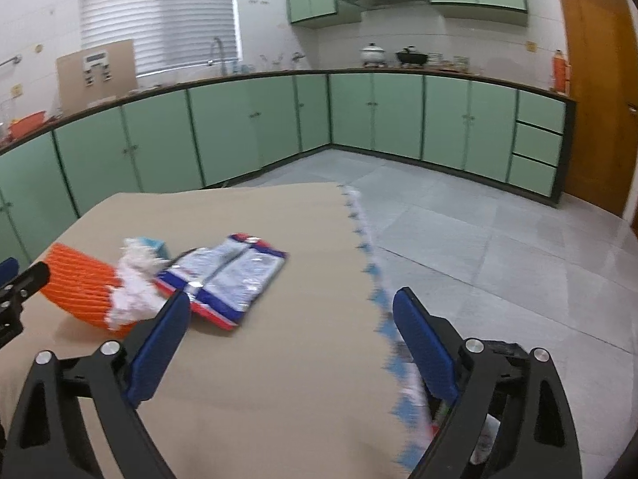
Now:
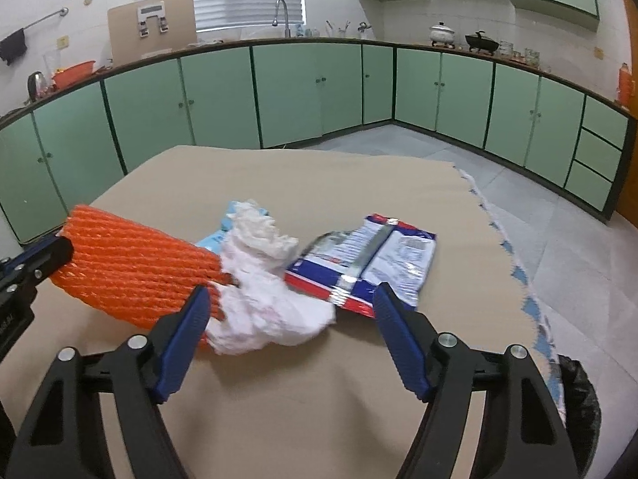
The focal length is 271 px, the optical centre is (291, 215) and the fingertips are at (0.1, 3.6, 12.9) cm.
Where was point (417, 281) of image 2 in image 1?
[251, 292]
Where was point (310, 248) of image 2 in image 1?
[173, 262]
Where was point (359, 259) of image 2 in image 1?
[207, 272]
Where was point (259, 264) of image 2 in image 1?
[137, 275]
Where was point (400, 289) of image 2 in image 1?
[233, 297]
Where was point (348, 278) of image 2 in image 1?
[194, 286]
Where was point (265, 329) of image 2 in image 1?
[135, 307]
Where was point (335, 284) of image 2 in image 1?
[183, 289]
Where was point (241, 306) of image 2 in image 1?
[123, 297]
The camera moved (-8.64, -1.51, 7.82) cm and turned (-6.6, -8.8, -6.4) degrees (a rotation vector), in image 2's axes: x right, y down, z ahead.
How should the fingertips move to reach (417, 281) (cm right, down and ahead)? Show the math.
Same point in image 1: (251, 292)
Lens distortion: too large to triangulate
Depth: about 17.3 cm
Right of the camera: about 8.9 cm
Down from the camera: about 4.7 cm
Offset = (right, down, depth) - fingertips = (8.9, 4.7, 17.3) - (0.1, 3.6, 12.9) = (8.8, 1.1, 4.4) cm
Is that point where the fingertips would close? no
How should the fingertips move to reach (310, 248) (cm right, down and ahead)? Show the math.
Same point in image 1: (173, 262)
Lens distortion: too large to triangulate
Depth: about 19.4 cm
Right of the camera = (x - centre x) * depth / focal length = (310 - 291) * 19.4 / 271 = 1.4 cm
Down from the camera = (y - centre y) * depth / focal length = (248 - 215) * 19.4 / 271 = 2.4 cm
Offset = (right, down, depth) - fingertips = (1.4, 2.4, 19.4) - (0.1, 3.6, 12.9) = (1.3, -1.2, 6.5) cm
Is that point where the fingertips would close? no
